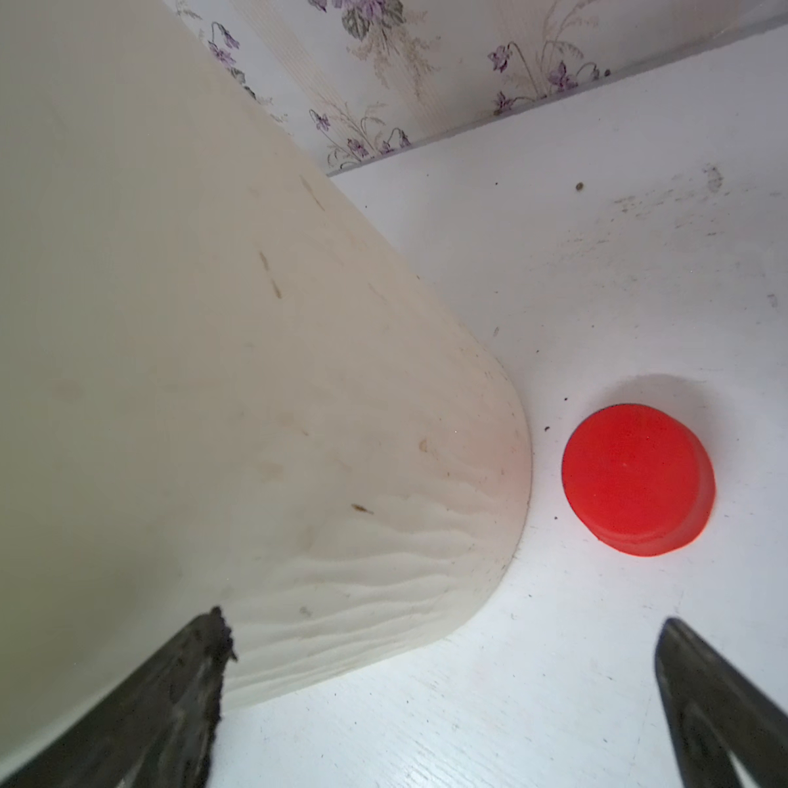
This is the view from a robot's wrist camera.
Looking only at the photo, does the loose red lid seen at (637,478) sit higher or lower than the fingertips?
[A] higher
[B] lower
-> A
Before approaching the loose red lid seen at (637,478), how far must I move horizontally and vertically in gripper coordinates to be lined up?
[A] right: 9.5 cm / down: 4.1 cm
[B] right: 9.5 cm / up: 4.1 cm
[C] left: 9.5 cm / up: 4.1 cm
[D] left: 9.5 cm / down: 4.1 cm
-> A
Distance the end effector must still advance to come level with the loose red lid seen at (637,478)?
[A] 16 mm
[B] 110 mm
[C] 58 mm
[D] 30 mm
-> B
